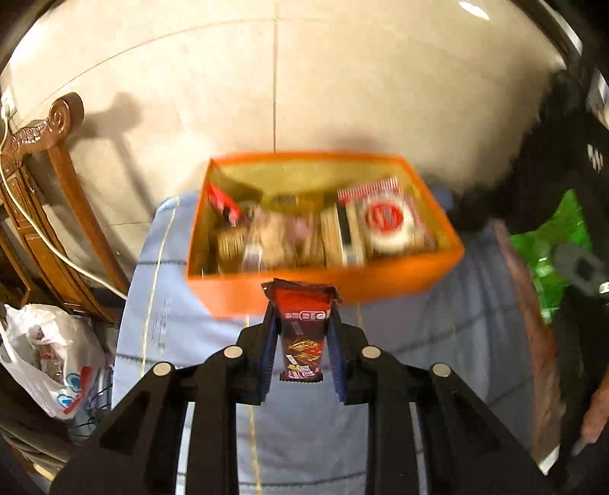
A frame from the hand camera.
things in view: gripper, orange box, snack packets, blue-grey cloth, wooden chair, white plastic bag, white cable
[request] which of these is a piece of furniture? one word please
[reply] chair
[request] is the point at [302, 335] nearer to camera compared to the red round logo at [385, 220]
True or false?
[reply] True.
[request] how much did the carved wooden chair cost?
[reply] i can't tell its price from a photo.
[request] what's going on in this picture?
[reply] a black two-fingered gripper is holding a small packaged item in front of an open box of packets on a cloth-covered surface, with a carved wooden chair and a plastic bag off to the left.
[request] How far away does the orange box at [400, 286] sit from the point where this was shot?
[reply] Approximately 0.297 metres.
